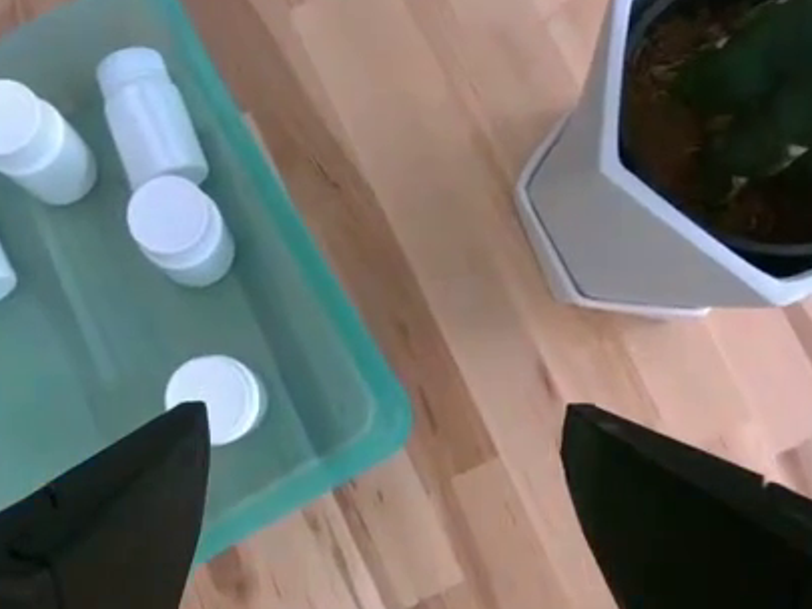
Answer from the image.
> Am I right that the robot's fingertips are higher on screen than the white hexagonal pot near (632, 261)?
no
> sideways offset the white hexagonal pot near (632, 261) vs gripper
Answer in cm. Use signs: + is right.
10.9
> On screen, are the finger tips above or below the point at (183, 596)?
above
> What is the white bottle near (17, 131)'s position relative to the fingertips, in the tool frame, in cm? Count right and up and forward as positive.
[-15.3, 3.1, 20.3]
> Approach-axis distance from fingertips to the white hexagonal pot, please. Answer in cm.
15.8
